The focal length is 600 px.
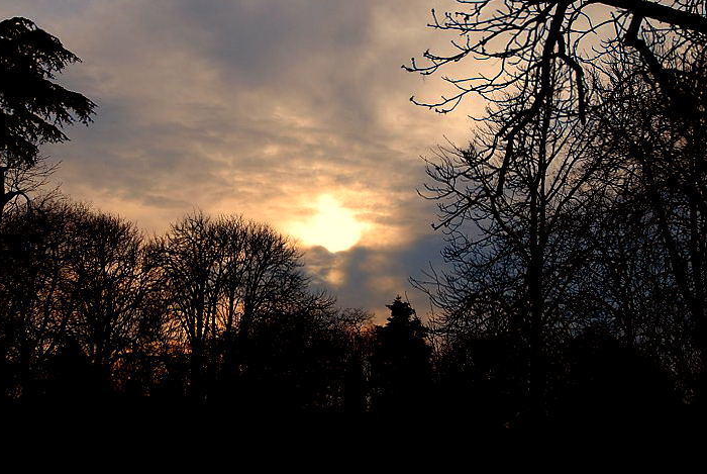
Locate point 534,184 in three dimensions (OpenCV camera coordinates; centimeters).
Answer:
(198, -57, 666)

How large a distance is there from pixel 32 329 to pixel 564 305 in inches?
866

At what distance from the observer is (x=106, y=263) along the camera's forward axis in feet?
95.2

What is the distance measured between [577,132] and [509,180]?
0.97 meters

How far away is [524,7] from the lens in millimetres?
5476

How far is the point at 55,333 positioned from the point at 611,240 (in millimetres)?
24593

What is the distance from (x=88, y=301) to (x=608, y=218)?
1028 inches

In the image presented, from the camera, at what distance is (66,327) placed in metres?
25.9

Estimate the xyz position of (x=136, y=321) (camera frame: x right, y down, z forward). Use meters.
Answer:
(-10.38, 4.06, 28.68)

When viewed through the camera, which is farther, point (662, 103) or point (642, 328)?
point (642, 328)

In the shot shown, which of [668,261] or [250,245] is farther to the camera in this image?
[250,245]

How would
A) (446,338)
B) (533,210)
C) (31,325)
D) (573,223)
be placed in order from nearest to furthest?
(573,223), (533,210), (446,338), (31,325)

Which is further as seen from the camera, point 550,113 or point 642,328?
point 642,328

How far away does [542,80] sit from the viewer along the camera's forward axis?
570 centimetres

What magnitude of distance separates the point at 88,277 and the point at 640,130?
26.6 meters

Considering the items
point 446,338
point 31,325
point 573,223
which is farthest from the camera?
point 31,325

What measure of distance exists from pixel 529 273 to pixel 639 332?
5.99 ft

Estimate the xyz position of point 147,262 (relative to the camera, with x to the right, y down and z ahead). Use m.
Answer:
(-10.63, 1.31, 30.96)

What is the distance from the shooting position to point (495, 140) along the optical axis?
5.78 metres

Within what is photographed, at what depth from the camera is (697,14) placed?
16.8ft

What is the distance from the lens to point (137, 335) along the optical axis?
28155 millimetres

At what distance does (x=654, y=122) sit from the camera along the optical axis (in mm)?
6940

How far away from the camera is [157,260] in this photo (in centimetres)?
3134
